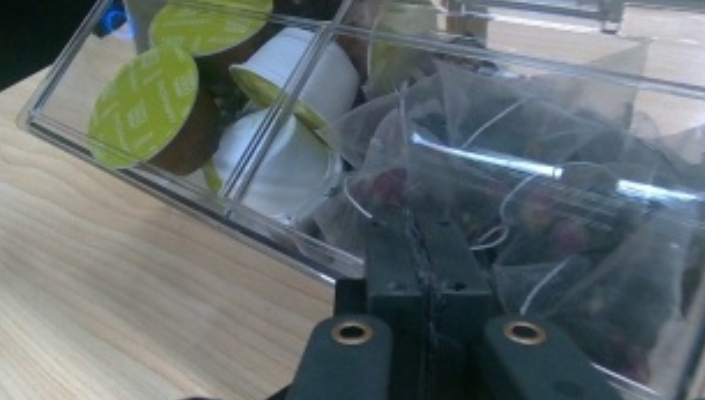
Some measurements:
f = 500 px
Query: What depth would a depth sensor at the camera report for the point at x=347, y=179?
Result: In camera coordinates, the point at x=347, y=179 has a depth of 15.6 cm.
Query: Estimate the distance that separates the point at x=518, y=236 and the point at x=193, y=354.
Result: The distance separating the point at x=518, y=236 and the point at x=193, y=354 is roughly 14.6 cm.
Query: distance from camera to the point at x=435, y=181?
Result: The z-distance from the camera to the point at x=435, y=181 is 15.8 cm.
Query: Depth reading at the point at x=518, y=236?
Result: From where the picture was taken, the point at x=518, y=236 is about 14.8 cm away.
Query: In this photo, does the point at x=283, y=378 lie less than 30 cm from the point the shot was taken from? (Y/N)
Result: Y.
